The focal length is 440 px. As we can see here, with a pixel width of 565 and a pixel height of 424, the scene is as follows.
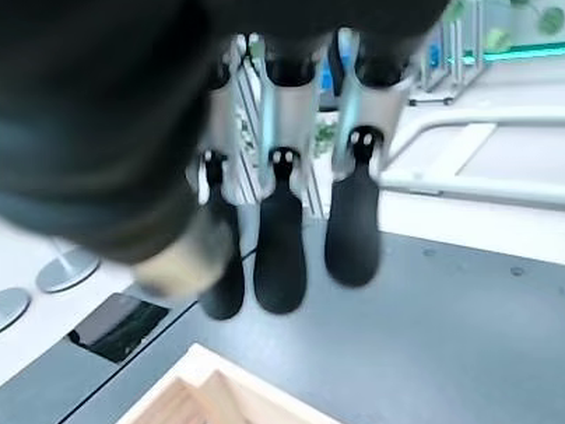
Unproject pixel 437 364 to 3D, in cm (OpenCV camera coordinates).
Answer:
(14.7, 14.7, 43.3)

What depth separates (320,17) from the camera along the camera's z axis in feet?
0.237

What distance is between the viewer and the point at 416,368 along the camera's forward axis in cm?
43.2

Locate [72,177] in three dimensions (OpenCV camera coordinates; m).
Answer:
(-0.031, -0.005, 0.064)

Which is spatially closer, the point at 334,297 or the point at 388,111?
the point at 388,111

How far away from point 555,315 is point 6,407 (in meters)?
0.634

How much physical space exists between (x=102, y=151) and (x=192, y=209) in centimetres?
2.9

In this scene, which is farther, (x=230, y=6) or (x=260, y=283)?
(x=260, y=283)

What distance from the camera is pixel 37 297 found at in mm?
1543

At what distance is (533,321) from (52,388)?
557 millimetres

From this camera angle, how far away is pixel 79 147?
61mm

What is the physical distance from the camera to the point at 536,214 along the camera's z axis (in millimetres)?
1385

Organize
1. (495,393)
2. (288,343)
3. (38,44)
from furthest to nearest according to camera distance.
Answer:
(288,343)
(495,393)
(38,44)

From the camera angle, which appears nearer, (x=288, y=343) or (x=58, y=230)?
(x=58, y=230)

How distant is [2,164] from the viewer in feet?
0.198

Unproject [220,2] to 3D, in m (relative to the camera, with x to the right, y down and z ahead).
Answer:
(-0.009, -0.029, 0.065)

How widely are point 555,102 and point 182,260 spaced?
7.431 ft

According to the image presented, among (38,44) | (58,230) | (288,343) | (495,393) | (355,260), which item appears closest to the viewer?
(38,44)

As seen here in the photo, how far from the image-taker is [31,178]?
0.062 metres

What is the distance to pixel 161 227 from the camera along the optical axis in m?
0.081

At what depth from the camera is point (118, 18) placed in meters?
0.055

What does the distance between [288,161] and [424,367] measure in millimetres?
370

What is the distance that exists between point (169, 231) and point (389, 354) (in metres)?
0.416
